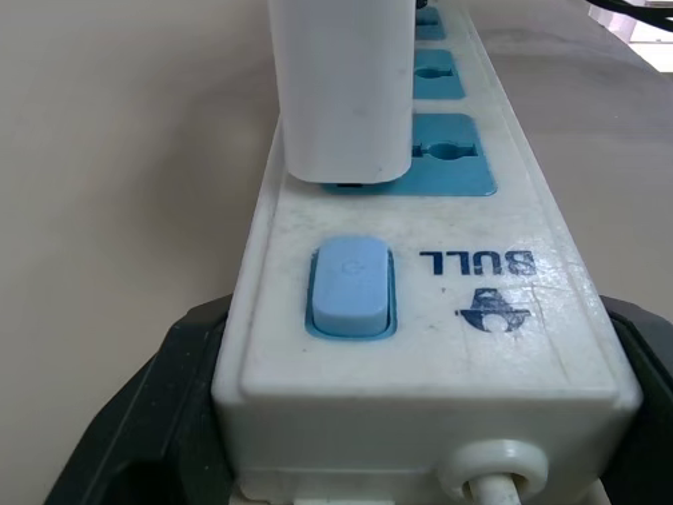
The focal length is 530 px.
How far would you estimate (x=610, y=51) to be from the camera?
23.8cm

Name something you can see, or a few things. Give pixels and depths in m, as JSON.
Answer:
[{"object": "strip", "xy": [460, 333], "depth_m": 0.073}, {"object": "white charger", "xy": [335, 67], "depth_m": 0.078}]

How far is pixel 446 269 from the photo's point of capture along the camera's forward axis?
82 mm

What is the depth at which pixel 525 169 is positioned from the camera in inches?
4.06

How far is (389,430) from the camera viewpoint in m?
0.069

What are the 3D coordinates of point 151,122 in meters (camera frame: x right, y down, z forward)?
(-0.060, -0.042, 0.174)

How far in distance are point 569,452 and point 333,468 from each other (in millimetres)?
33

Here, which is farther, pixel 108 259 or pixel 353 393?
pixel 108 259

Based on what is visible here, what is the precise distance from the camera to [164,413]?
2.48 inches

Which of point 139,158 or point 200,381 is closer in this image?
point 200,381

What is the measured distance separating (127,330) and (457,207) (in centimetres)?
7.0

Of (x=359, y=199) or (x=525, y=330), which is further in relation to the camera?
(x=359, y=199)

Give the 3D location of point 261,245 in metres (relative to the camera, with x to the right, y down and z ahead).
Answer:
(-0.012, -0.001, 0.087)

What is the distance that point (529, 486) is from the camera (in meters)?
0.072

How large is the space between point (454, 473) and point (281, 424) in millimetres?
25

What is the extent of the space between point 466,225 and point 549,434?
3.6 cm

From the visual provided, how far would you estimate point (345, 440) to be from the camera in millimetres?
71

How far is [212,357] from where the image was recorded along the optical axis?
74 millimetres
